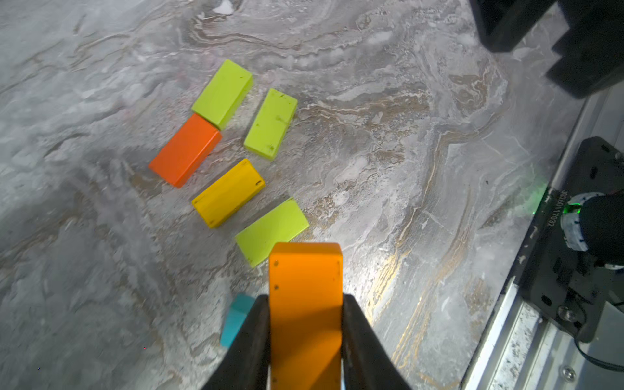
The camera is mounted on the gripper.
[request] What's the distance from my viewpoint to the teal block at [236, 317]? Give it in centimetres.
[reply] 17.7 centimetres.
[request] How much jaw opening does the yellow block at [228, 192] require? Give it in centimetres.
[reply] 3.0 centimetres.
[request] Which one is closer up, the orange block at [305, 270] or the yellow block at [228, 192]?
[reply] The orange block.
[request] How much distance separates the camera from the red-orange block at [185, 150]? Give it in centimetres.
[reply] 19.4 centimetres.
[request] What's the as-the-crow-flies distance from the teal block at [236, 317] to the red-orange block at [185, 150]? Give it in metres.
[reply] 0.140 metres.
